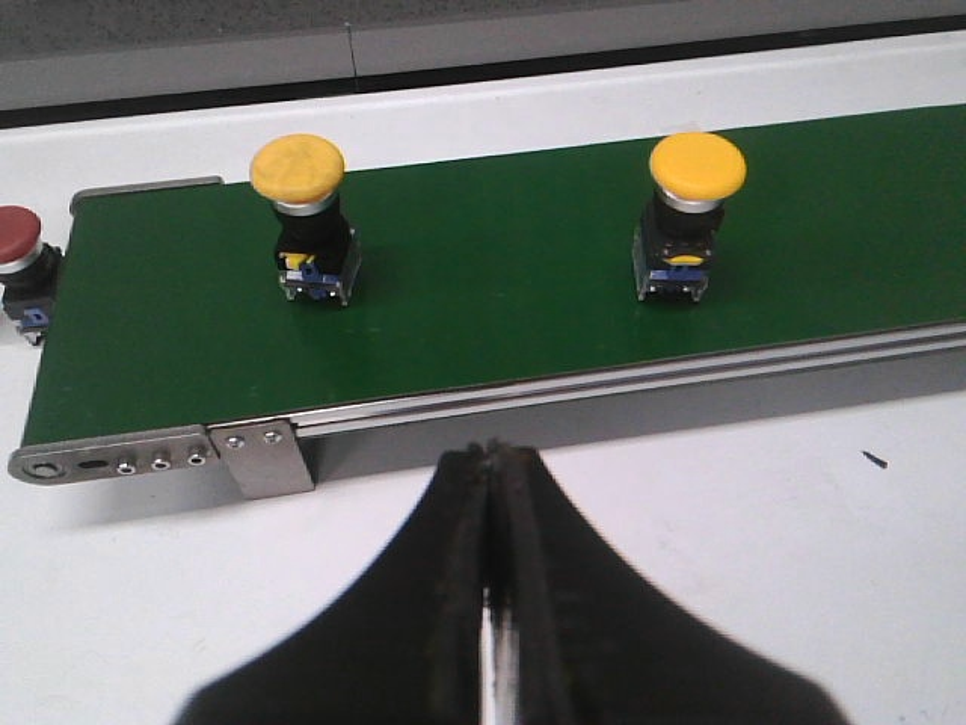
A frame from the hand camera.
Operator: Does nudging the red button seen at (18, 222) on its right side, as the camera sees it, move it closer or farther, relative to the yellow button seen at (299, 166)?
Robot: farther
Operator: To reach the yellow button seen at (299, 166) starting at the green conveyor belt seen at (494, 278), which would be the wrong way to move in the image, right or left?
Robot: right
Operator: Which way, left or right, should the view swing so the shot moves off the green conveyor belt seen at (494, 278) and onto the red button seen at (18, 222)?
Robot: left
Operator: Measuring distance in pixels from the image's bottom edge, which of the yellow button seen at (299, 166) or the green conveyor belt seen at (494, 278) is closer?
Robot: the green conveyor belt
